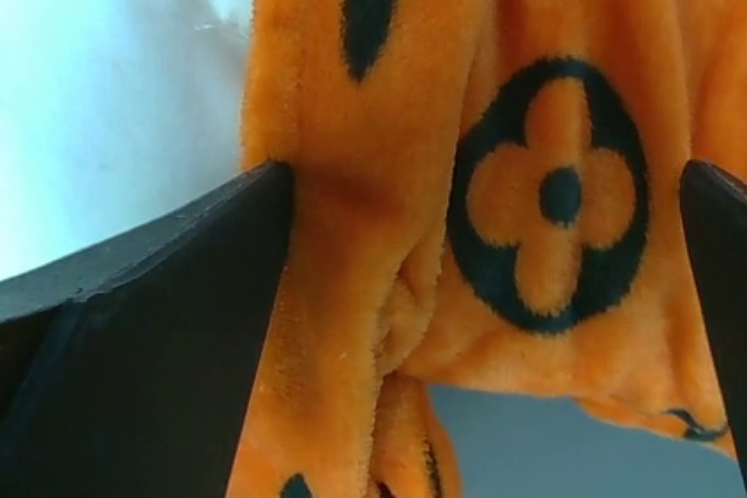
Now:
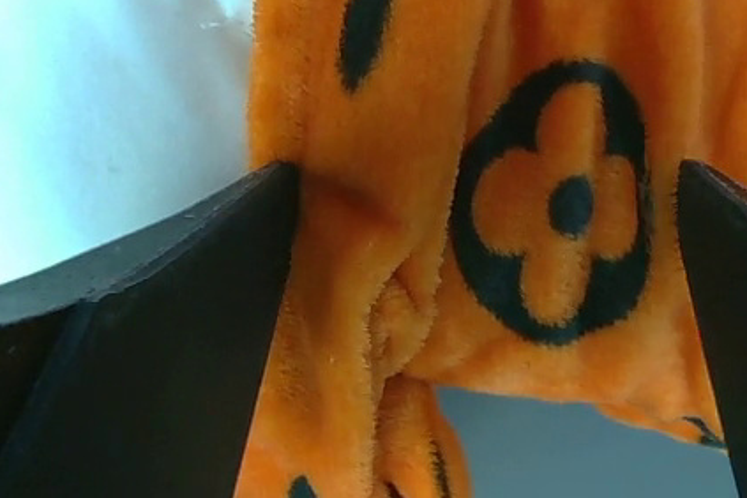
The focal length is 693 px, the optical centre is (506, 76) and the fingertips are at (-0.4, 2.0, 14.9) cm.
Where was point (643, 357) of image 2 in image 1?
[633, 344]
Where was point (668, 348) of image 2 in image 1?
[656, 335]
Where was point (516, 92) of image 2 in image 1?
[504, 89]
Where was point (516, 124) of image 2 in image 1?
[506, 119]
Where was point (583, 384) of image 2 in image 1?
[576, 373]
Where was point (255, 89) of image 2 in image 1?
[251, 83]
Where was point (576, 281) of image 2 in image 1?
[568, 270]
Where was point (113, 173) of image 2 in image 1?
[105, 170]
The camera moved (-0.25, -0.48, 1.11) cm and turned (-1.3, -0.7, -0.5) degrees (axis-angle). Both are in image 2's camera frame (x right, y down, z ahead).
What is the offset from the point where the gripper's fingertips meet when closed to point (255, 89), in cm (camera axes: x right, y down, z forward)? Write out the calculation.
In image 1: (251, 83)
Lens distortion: small
With the camera's turn undone = (251, 83) rotated by (1.3, 0.7, 0.5) degrees = (261, 65)
Parallax in y = 65 - 89 = -24 px
Pixels from centre = 65 - 76 = -11 px
Depth = (focal length * move down - pixels from centre * move ahead) / parallax = (693 * (-0.48) - (-11) * 1.11) / (-24) = (-332.64 - (-12.21)) / (-24) = -320.43 / (-24) = 13.4 cm
Right of the camera = (x - centre x) * depth / focal length = (255 - 506) * 13.4 / 693 = -4.9 cm
Down from the camera = (y - centre y) * depth / focal length = (89 - 76) * 13.4 / 693 = 0.3 cm
Offset = (right, down, depth) - fingertips = (-4.9, 0.3, 13.4) - (-0.4, 2.0, 14.9) = (-4.5, -1.7, -1.5) cm
Between the fingers? no
